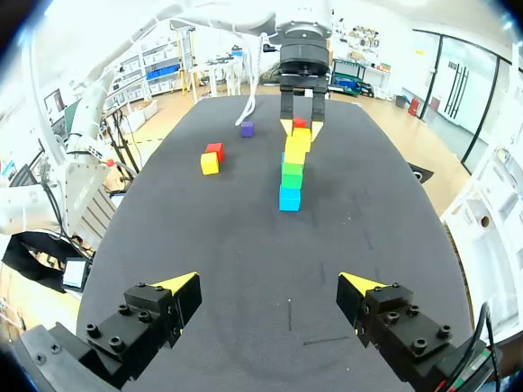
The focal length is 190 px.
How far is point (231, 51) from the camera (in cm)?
229.1
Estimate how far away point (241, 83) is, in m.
3.37
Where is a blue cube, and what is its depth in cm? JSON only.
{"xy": [289, 202], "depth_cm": 29.0}
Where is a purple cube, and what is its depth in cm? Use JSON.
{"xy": [247, 128], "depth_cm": 42.8}
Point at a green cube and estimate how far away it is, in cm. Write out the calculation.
Location: (293, 175)
Edges: (291, 188), (293, 164)
Size in the image = √((293 − 291)² + (188 − 164)²) = 24 px
True size ≈ 3.6 cm
Depth = focal length × true size ÷ size in the image = 190 × 3.6 ÷ 24 = 28.5 cm
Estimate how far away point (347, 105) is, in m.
0.65
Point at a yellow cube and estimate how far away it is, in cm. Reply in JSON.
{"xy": [209, 159], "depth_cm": 33.6}
